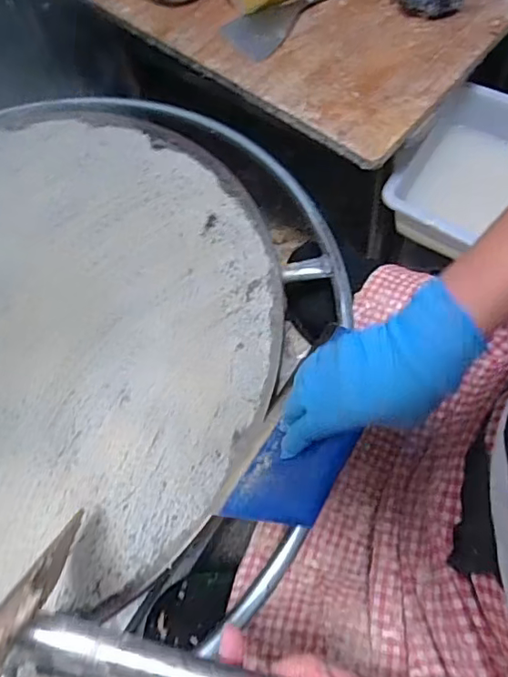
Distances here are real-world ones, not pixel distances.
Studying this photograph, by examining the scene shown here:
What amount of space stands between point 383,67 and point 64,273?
1.582 feet

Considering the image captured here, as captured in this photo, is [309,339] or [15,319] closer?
[15,319]

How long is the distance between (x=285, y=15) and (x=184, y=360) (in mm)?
535

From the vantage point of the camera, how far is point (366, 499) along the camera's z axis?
60.6 cm

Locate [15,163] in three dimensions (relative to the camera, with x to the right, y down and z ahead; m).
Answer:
(-0.289, -0.218, 0.656)

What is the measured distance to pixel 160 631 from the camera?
564 millimetres

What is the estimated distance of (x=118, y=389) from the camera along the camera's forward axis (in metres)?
0.54

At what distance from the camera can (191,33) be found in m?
0.74

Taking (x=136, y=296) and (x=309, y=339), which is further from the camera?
(x=309, y=339)

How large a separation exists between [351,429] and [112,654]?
0.19 meters

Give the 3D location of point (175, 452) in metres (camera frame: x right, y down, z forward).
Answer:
(-0.068, 0.095, 0.509)

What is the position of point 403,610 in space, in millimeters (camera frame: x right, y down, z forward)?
(126, 218, 484)

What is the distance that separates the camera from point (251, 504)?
433mm

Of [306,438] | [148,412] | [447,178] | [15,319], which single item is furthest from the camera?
[447,178]

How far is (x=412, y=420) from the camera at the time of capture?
387 mm

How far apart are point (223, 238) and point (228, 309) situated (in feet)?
0.28

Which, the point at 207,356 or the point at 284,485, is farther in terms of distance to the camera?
the point at 207,356

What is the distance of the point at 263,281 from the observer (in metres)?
0.56

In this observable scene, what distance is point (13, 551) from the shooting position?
49.4cm

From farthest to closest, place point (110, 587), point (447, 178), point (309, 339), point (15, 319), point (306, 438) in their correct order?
point (447, 178)
point (309, 339)
point (15, 319)
point (110, 587)
point (306, 438)

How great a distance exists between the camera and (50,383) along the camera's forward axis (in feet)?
1.81

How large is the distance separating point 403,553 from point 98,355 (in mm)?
333

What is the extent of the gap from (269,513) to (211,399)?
0.445 ft
